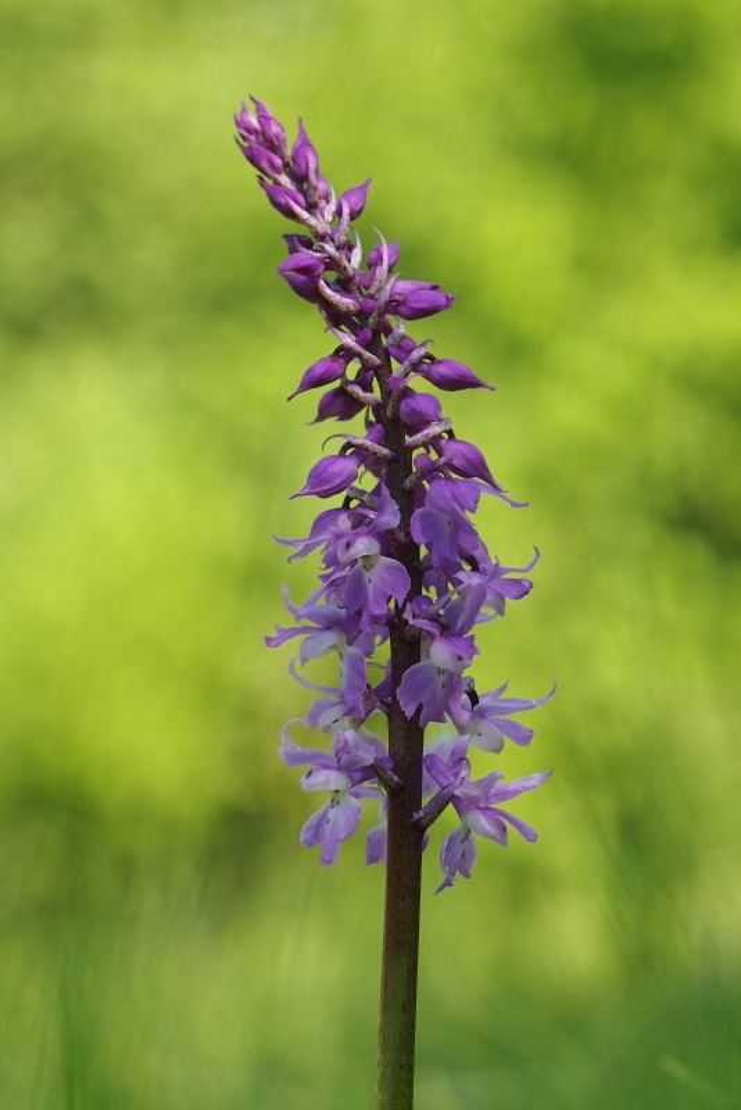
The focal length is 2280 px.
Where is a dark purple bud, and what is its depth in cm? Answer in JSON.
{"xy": [451, 375], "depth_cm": 35.1}
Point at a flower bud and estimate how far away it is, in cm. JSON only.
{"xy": [330, 476], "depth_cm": 35.0}
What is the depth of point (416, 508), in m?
0.35
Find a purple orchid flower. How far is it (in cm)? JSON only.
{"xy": [385, 536], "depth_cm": 34.7}
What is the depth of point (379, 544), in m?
0.34
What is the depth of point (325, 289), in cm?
34.3
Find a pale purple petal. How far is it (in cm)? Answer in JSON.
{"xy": [457, 855], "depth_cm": 35.9}
